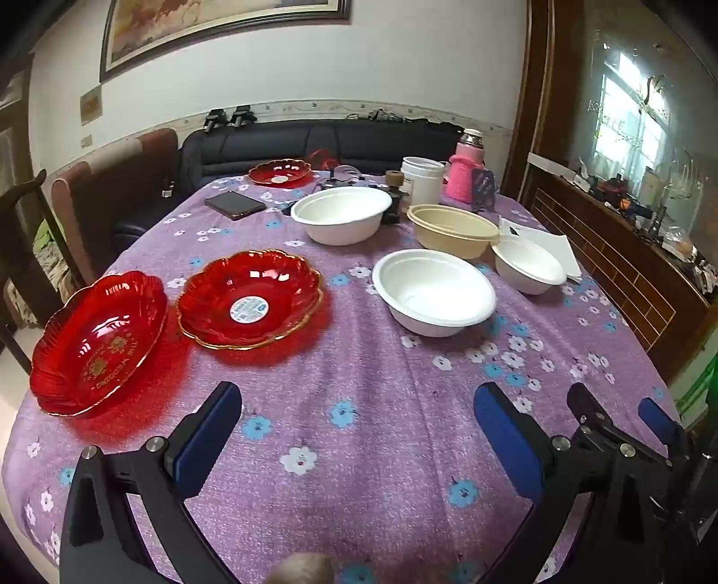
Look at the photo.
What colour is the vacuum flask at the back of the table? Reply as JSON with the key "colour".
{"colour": "pink"}
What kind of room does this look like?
It looks like a living room in a home, with a black sofa against the wall and a framed picture above it.
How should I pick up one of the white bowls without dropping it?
Grip it gently by the rim and keep it level as you lift, so the thin-looking sides don't get squashed.
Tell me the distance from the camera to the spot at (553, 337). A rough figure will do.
About 28 cm from the camera.
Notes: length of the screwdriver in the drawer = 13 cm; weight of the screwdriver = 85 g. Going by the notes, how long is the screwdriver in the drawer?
The screwdriver in the drawer is 13 cm long.
